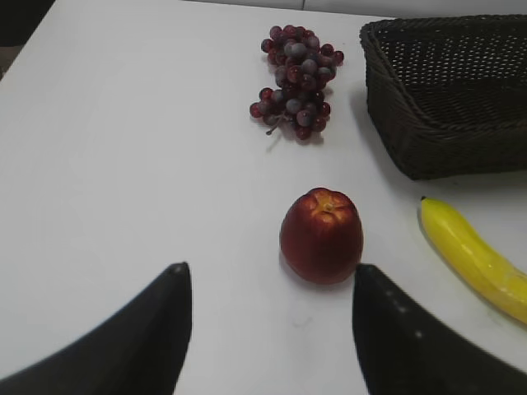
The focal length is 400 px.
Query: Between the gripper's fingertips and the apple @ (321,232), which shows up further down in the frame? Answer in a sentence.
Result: The gripper's fingertips are further down in the frame.
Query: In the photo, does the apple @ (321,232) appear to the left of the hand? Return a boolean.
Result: False
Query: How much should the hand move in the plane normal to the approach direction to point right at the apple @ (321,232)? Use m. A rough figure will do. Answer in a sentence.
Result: To line the gripper up with the apple @ (321,232) in its own frame, it should move 0.04 m to the right and 0.07 m down.
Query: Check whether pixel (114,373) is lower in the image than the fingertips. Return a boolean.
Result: True.
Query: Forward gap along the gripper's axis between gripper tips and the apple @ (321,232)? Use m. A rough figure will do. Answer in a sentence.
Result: To be level with the apple @ (321,232), the gripper must still advance 0.18 m.
